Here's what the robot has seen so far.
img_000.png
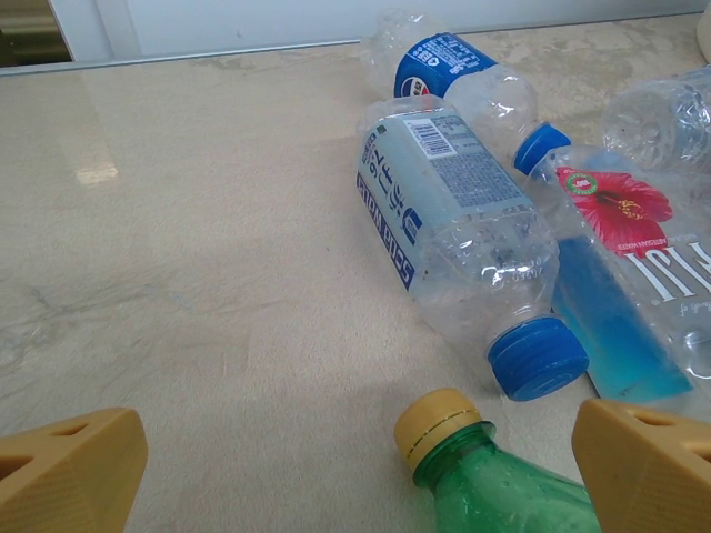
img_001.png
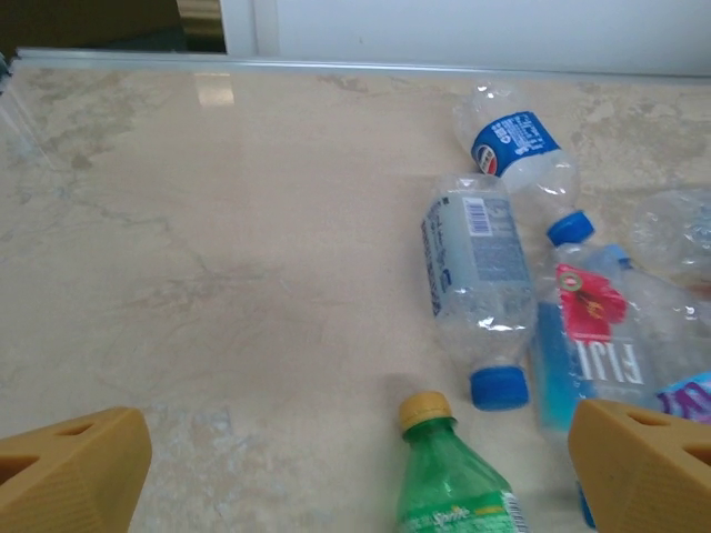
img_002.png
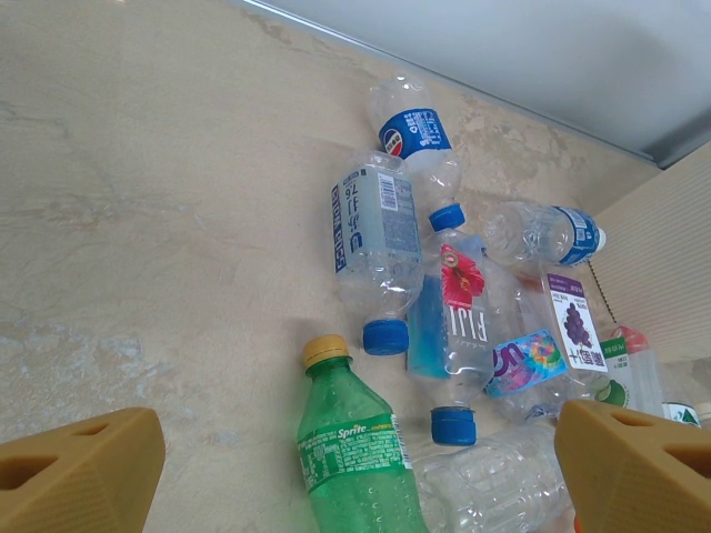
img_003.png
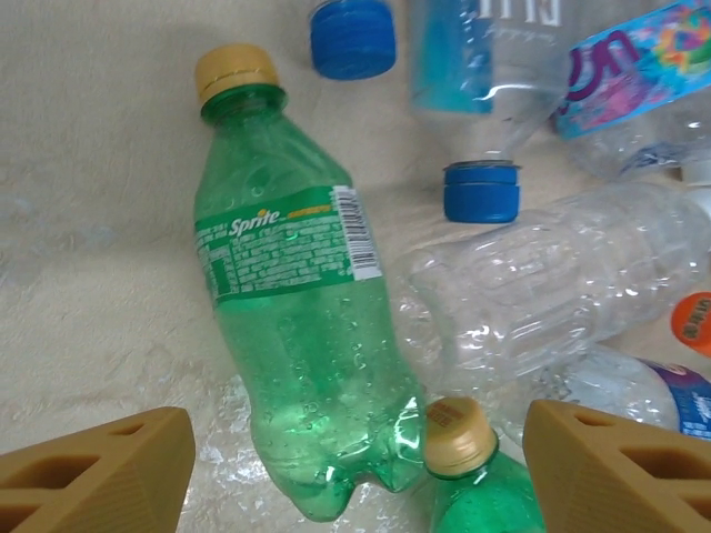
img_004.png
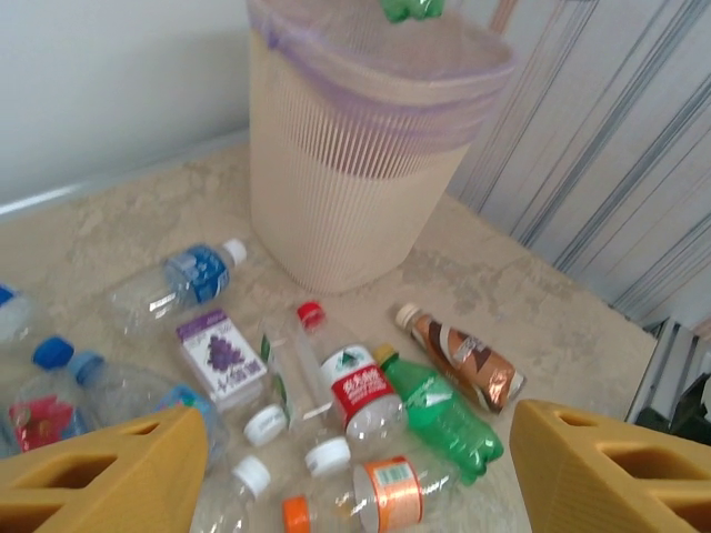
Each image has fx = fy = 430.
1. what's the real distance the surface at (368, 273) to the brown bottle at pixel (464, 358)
16.7 cm or so.
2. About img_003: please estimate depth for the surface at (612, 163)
Around 20.1 cm.
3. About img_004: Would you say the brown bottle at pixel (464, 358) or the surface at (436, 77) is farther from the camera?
The brown bottle at pixel (464, 358) lies farther out.
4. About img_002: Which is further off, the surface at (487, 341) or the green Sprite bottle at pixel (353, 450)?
the surface at (487, 341)
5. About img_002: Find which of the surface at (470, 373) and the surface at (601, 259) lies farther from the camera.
My answer is the surface at (601, 259).
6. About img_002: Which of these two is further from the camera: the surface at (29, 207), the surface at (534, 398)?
The surface at (534, 398) is more distant.
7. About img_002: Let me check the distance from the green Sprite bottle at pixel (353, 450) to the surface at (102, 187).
Around 23.2 cm.
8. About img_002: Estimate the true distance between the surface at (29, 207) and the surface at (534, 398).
Approximately 37.6 cm.
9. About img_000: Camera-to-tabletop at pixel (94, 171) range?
It's about 26.0 cm away.
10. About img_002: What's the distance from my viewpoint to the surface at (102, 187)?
About 28.6 cm.
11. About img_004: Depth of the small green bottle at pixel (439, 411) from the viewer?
About 42.7 cm.
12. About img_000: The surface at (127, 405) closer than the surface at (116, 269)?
yes
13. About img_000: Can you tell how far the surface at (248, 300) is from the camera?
It's about 20.3 cm away.
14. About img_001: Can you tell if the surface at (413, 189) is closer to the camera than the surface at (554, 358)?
no
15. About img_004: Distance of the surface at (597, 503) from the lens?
The depth is 6.2 cm.
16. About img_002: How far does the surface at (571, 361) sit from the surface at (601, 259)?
Somewhere around 23.0 cm.
